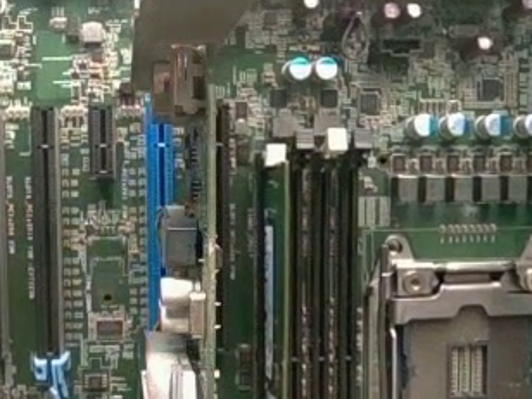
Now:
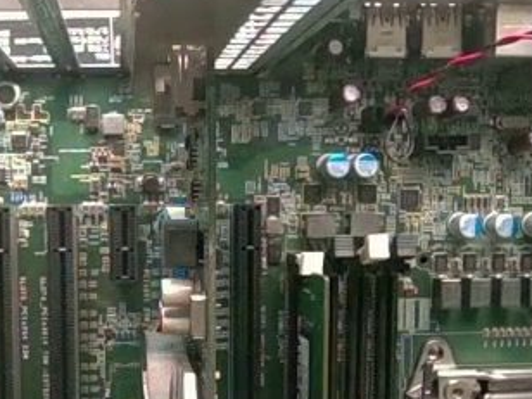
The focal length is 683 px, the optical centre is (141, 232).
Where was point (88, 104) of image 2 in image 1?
[69, 15]
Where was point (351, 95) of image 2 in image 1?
[311, 2]
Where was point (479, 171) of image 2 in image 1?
[433, 78]
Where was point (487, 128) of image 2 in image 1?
[441, 37]
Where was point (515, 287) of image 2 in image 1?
[468, 183]
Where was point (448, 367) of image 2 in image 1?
[406, 260]
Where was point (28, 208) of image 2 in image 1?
[14, 111]
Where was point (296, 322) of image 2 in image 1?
[263, 215]
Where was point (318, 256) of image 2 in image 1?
[281, 147]
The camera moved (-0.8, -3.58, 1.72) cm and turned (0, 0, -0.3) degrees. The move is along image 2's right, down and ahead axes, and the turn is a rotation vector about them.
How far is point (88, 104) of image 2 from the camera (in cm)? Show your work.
In image 1: (69, 15)
Lens distortion: small
Without the rotation = (69, 15) rotated by (0, 0, 0.3) degrees = (70, 15)
Shift in y = 15 - 104 = -89 px
Pixels from centre = 15 - 232 = -217 px
Depth = (focal length × move down - pixels from centre × move ahead) / shift = (683 × (-3.58) - (-217) × 1.72) / (-89) = (-2445.14 - (-373.24)) / (-89) = -2071.9 / (-89) = 23.3 cm
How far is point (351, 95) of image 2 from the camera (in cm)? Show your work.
In image 1: (311, 2)
Lens distortion: small
Without the rotation = (311, 2) rotated by (0, 0, 0.3) degrees = (312, 3)
Shift in y = 3 - 95 = -92 px
Pixels from centre = 3 - 232 = -229 px
Depth = (focal length × move down - pixels from centre × move ahead) / shift = (683 × (-3.58) - (-229) × 1.72) / (-92) = (-2445.14 - (-393.88)) / (-92) = -2051.26 / (-92) = 22.3 cm
